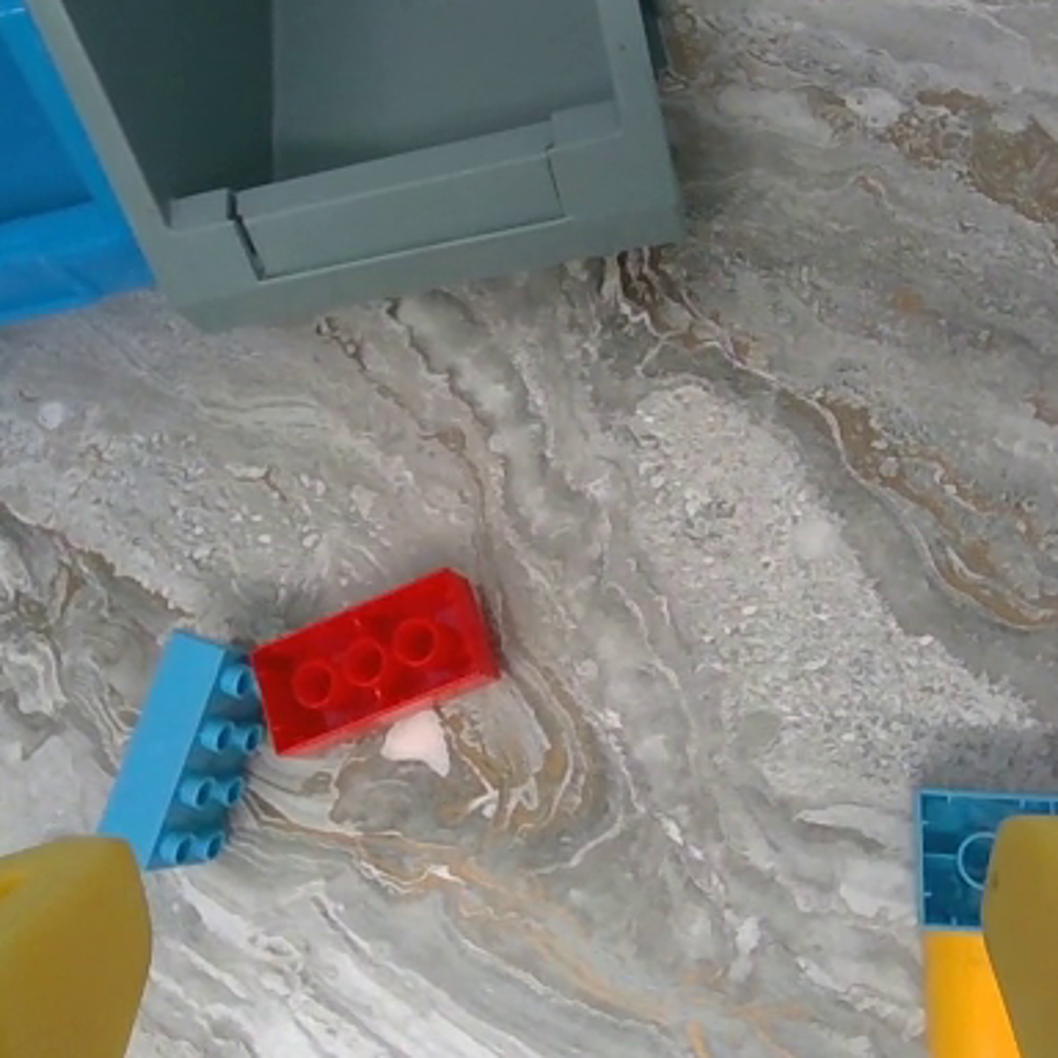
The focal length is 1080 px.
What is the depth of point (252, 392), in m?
0.36
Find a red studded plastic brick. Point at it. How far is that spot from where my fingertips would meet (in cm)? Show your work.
Where the fingertips would meet: pixel (564, 877), depth ~ 9.3 cm
Red studded plastic brick: pixel (411, 648), depth ~ 29.9 cm
Ahead = object depth - fingertip depth = 29.9 - 9.3 = 20.6 cm
Right of the fingertips ~ -4.0 cm
Down from the fingertips ~ 1.4 cm
Total distance = sqrt(ahead**2 + right**2 + down**2) = sqrt(20.6**2 + (-4.0)**2 + 1.4**2) = 21.0 cm
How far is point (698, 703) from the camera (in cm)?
29.5
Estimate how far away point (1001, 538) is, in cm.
28.7
